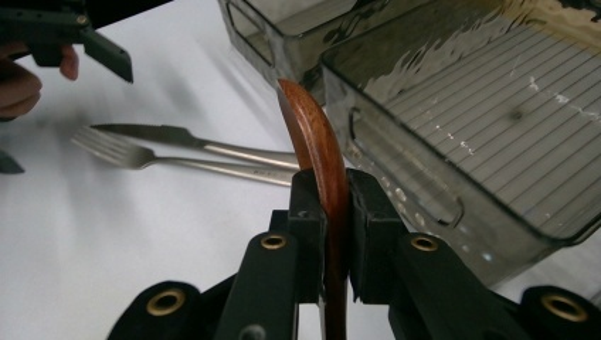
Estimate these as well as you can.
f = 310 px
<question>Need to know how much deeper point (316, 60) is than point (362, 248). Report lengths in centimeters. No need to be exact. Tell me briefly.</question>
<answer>Behind point (362, 248), at a greater camera distance, sits point (316, 60), by 15 cm.</answer>
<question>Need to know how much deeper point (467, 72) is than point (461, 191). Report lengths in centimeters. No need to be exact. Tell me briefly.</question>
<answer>Behind point (461, 191), at a greater camera distance, sits point (467, 72), by 14 cm.</answer>
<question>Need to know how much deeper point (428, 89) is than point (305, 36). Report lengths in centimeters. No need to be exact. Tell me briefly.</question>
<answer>Behind point (305, 36), at a greater camera distance, sits point (428, 89), by 6 cm.</answer>
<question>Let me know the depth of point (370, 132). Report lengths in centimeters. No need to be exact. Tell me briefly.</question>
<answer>The z-distance from the camera to point (370, 132) is 18 cm.</answer>
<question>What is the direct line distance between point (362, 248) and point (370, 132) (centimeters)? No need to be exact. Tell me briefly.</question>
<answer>The distance separating point (362, 248) and point (370, 132) is roughly 12 cm.</answer>
